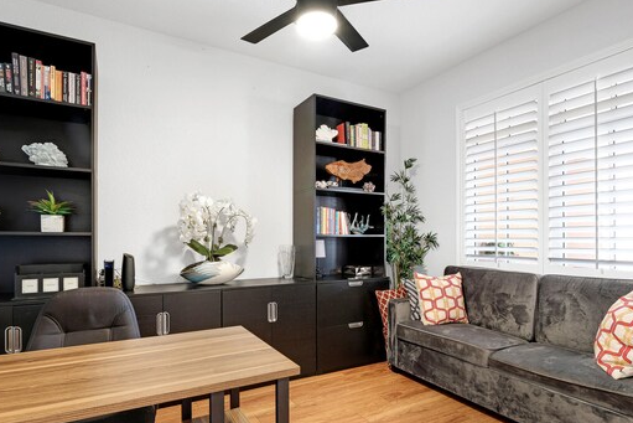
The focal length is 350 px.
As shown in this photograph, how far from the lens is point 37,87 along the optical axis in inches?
85.6

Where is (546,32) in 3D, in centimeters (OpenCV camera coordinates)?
(182, -140, 292)

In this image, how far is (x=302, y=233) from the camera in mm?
3246

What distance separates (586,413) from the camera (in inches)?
70.7

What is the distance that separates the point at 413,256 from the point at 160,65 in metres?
2.94

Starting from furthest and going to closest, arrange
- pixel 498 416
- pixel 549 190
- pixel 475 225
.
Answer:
pixel 475 225
pixel 549 190
pixel 498 416

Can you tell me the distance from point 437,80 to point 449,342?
2.69 metres

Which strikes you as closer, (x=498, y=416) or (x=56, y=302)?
(x=56, y=302)

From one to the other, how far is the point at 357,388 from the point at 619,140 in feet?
8.30

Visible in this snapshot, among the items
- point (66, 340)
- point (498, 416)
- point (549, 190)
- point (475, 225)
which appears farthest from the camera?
point (475, 225)

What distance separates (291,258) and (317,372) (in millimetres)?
1036

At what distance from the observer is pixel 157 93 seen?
2.88 metres

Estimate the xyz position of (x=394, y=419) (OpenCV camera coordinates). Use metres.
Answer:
(0.51, 1.36, 2.22)

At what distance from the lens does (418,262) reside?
3.66 meters

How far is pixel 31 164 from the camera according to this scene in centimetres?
217

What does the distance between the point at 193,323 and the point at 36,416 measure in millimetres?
1699

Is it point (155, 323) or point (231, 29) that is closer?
point (155, 323)

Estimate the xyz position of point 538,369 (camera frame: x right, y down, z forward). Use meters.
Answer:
(1.27, 0.91, 2.01)

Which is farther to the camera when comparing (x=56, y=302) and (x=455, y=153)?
(x=455, y=153)

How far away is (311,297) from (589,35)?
284 centimetres

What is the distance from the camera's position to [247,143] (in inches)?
128

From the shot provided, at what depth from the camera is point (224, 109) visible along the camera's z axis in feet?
10.4

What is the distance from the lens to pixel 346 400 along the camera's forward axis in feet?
8.14
